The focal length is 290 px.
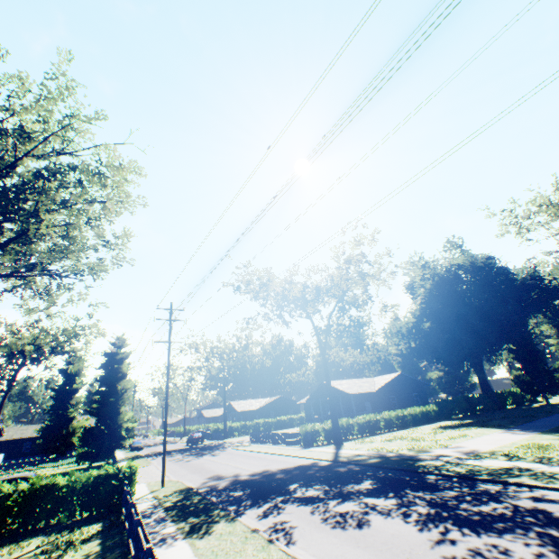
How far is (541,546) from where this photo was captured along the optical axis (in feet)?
21.6

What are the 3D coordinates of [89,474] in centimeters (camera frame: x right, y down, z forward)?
(-921, 950, 1422)

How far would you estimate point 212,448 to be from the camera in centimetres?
3815

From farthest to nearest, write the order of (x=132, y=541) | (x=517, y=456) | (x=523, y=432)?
(x=523, y=432)
(x=517, y=456)
(x=132, y=541)

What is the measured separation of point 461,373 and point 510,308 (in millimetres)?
31880

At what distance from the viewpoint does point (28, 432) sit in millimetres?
57517

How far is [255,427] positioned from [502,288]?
49063 millimetres

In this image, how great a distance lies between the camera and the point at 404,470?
1471cm

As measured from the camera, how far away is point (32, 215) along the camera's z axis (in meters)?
16.8

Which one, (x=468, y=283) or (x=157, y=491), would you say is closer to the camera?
(x=157, y=491)

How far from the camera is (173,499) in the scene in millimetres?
14586

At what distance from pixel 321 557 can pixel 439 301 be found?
39.5 meters

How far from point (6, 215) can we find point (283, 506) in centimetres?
1997

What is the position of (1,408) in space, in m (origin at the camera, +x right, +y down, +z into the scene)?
(-35.56, 16.58, 37.41)

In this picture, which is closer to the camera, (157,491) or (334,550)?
(334,550)

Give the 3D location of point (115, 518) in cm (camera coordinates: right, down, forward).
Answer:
(-711, 1043, 1274)

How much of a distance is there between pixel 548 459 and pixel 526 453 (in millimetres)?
1660

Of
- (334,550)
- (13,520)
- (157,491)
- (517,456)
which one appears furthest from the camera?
(157,491)

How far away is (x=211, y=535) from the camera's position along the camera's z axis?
9.43 metres

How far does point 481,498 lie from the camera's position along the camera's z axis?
9874 millimetres

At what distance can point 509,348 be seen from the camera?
44.5 meters

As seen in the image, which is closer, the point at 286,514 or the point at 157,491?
the point at 286,514

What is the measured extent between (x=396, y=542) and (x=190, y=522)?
293 inches
